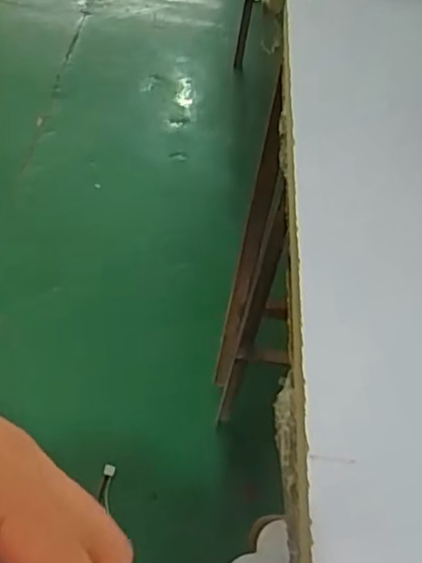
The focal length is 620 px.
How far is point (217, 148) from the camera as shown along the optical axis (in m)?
1.679

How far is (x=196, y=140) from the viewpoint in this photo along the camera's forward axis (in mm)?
1700

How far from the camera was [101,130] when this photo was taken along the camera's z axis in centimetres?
171.6

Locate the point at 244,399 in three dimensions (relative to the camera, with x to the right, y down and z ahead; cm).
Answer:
(6.0, 21.7, 117.8)

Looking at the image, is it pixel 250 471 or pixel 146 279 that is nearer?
pixel 250 471

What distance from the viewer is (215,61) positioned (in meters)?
1.910

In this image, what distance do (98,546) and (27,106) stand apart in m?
1.693

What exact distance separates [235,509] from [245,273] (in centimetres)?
40.0

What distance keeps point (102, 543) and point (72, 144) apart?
159.3 centimetres

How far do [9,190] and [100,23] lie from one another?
83.8cm

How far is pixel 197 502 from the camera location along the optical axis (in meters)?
1.099

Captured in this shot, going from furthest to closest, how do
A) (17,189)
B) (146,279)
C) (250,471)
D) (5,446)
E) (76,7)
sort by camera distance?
(76,7) > (17,189) > (146,279) > (250,471) > (5,446)

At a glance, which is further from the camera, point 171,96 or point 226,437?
point 171,96

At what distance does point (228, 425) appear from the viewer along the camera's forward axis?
46.23 inches

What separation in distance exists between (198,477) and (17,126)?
1.076 metres

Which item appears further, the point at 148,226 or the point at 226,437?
the point at 148,226

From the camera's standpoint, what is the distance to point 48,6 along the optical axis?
2136 mm

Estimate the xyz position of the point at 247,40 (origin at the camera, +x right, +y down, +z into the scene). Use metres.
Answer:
(0.108, -0.722, 1.824)

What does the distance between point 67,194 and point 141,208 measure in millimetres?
201

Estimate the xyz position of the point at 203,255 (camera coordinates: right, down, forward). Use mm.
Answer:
(-19, -65, 1505)

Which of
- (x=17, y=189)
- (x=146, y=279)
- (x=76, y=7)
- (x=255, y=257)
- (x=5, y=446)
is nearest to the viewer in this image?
(x=5, y=446)

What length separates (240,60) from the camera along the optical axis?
1891mm

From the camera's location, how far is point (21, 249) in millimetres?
1532
